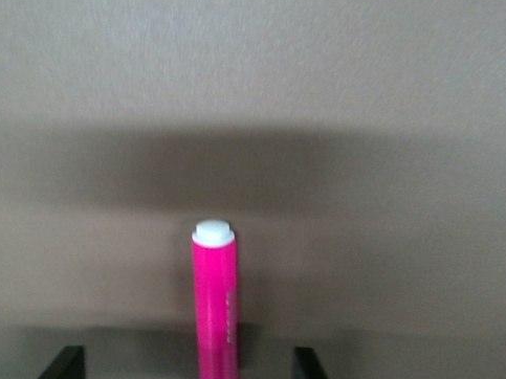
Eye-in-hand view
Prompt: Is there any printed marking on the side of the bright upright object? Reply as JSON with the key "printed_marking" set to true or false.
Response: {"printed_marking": true}

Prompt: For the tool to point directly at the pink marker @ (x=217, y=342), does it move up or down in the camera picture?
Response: The gripper, to aim squarely at the pink marker @ (x=217, y=342), must move in the image up.

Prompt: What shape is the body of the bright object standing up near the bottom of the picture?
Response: A slim cylinder

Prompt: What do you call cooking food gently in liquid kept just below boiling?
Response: Simmering

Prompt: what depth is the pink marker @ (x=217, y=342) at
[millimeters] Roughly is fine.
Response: By my estimate, the pink marker @ (x=217, y=342) is 154 mm from the camera.

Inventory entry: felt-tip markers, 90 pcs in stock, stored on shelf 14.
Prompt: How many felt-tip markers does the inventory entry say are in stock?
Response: The entry lists 90 felt-tip markers in stock.

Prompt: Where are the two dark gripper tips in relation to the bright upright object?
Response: One on either side

